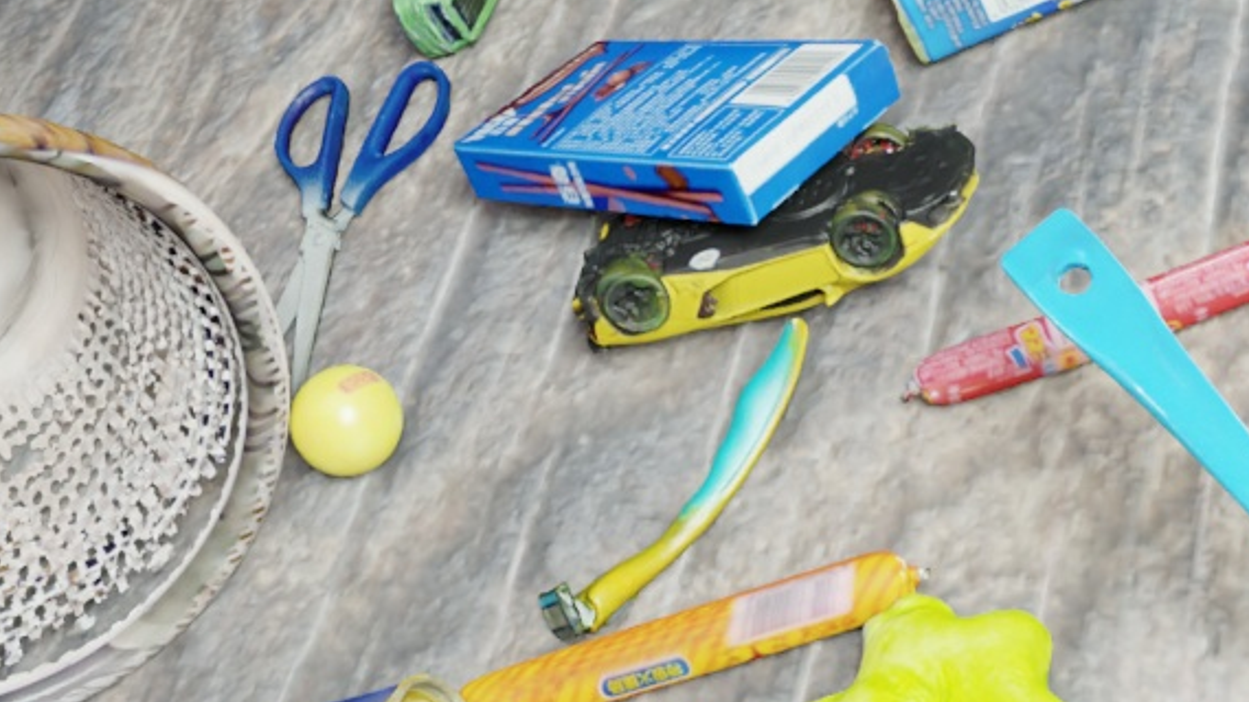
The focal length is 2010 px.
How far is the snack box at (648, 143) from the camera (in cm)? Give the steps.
Edge pixels: (465, 132), (860, 132)
Real span across the line of sight ≈ 14.5 cm
Span in the image = 860 - 465 = 395 px
Depth = focal length · real span / span in the image = 2010 · 14.5 / 395 = 73.8 cm
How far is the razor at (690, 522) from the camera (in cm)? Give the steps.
Edge pixels: (809, 338), (547, 625)
Real span across the line of sight ≈ 12.9 cm
Span in the image = √((809 - 547)² + (625 - 338)²) = 389 px
Depth = focal length · real span / span in the image = 2010 · 12.9 / 389 = 66.7 cm
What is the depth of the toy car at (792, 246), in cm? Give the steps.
Edge pixels: (572, 309), (976, 169)
Real span across the line of sight ≈ 14.9 cm
Span in the image = √((976 - 572)² + (309 - 169)²) = 428 px
Depth = focal length · real span / span in the image = 2010 · 14.9 / 428 = 70.0 cm
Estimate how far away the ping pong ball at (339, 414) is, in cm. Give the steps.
Edge pixels: (288, 420), (405, 420)
Real span across the line of sight ≈ 4.2 cm
Span in the image = 405 - 288 = 117 px
Depth = focal length · real span / span in the image = 2010 · 4.2 / 117 = 72.2 cm
